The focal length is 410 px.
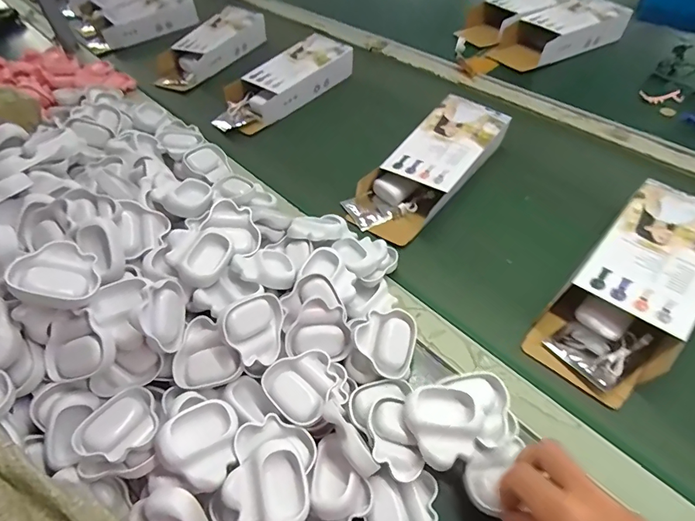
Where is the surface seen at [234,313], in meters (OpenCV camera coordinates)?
(-0.097, 0.046, 0.345)

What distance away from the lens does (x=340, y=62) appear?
71.0 cm

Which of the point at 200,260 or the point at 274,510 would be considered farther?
the point at 200,260

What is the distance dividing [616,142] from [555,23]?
0.891ft

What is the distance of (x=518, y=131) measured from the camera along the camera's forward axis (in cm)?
60.4

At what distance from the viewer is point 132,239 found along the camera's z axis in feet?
1.320

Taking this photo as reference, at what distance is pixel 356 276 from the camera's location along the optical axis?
0.444 meters

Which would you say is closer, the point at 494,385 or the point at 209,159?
the point at 494,385

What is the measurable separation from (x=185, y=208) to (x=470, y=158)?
0.345 m

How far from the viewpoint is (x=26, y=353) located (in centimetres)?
33.7

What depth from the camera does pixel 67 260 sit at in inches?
13.54

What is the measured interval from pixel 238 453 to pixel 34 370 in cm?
18.7

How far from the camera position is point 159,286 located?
351 mm

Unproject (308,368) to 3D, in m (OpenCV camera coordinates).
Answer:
(-0.036, 0.098, 0.369)

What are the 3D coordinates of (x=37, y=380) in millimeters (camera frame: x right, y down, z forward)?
(-262, 102, 336)

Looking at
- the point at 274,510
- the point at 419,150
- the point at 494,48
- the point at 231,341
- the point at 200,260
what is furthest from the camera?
the point at 494,48

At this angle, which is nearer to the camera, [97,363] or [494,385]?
[97,363]

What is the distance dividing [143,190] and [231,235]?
10.7 centimetres

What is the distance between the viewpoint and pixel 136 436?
0.318 metres

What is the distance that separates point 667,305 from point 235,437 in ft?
1.304

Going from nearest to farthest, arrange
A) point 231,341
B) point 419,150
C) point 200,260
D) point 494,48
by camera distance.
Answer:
point 231,341, point 200,260, point 419,150, point 494,48

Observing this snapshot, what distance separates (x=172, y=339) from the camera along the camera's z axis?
0.361 meters

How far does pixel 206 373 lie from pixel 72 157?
30.9 cm
